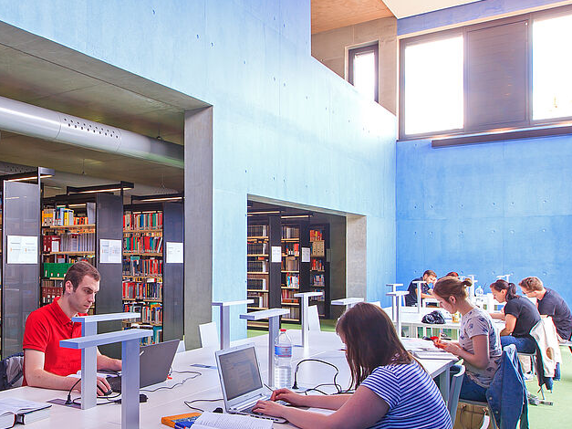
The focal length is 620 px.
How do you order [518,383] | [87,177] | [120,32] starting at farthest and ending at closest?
[87,177] > [120,32] > [518,383]

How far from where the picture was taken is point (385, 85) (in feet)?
44.6

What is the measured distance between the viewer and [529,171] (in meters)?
12.9

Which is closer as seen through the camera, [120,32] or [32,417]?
[32,417]

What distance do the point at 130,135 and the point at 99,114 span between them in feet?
2.70

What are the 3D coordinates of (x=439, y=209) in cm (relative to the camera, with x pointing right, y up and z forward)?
(291, 6, 1339)

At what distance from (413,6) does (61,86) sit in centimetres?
857

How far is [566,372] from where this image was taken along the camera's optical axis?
830 centimetres

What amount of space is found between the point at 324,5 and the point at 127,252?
619 cm

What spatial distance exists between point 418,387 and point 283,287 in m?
11.7

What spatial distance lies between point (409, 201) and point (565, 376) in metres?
6.02

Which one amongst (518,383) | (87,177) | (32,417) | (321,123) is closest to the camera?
(32,417)

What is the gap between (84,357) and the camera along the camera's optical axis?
2.58m

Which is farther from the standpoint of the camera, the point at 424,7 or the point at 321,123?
the point at 424,7

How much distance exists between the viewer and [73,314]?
355 centimetres

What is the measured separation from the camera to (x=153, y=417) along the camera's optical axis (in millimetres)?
2600

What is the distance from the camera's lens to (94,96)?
6.44 meters

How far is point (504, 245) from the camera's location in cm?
1288

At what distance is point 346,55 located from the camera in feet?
45.5

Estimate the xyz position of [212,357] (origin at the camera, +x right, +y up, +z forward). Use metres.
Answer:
(-0.52, -0.99, 4.24)

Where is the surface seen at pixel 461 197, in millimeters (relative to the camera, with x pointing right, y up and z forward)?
(3266, 283, 13228)

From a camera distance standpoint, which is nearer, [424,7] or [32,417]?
[32,417]

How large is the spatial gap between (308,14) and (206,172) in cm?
351
